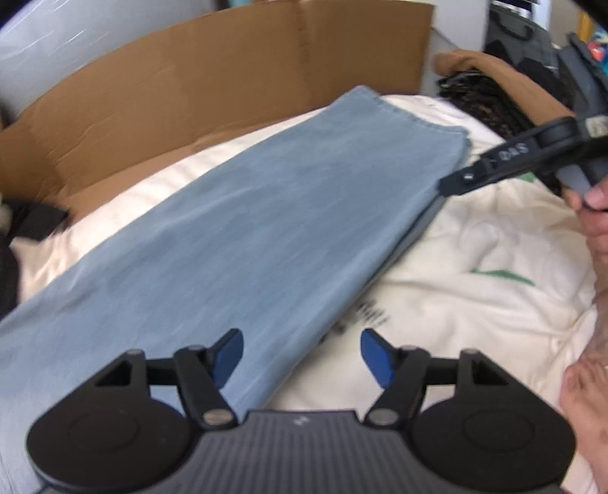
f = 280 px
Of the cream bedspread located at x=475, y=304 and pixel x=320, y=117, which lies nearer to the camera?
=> the cream bedspread located at x=475, y=304
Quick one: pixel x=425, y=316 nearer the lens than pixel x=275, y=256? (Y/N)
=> Y
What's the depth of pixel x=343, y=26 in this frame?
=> roughly 31.3 cm
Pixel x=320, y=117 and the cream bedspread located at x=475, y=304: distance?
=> roughly 31.8 cm
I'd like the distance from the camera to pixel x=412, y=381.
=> roughly 7.3 cm
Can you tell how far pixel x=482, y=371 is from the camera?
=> roughly 7.6 cm
